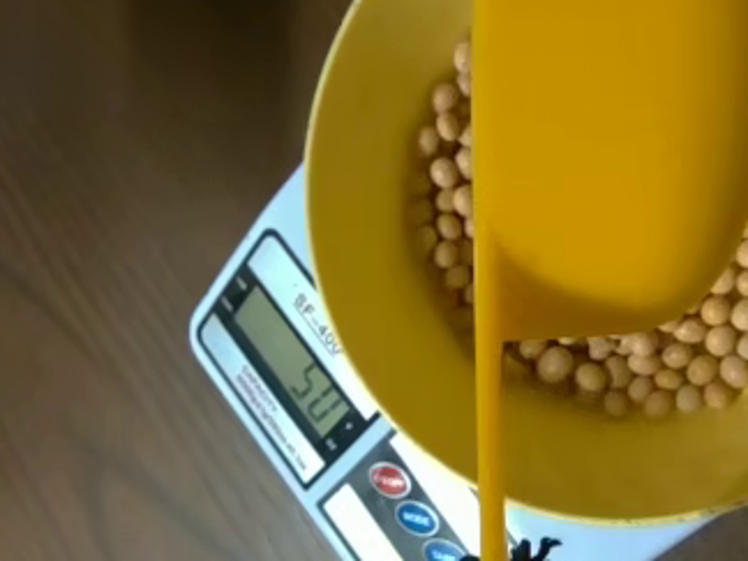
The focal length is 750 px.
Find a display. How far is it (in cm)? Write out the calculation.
Pixel: (308, 382)
Opposite edges: (242, 300), (336, 423)
Apparent span = sqrt((336 - 242)^2 + (423 - 300)^2) = 155 px
Actual span ≈ 5.1 cm
Depth = focal length * actual span / apparent span = 750 * 5.1 / 155 = 24.7 cm
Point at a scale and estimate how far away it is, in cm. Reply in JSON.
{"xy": [389, 504], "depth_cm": 23.1}
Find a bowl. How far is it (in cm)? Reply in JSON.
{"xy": [599, 469], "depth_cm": 15.1}
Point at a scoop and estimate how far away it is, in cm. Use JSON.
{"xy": [624, 40], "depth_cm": 9.0}
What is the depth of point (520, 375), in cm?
17.4
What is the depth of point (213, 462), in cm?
28.2
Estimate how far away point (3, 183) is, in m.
0.308
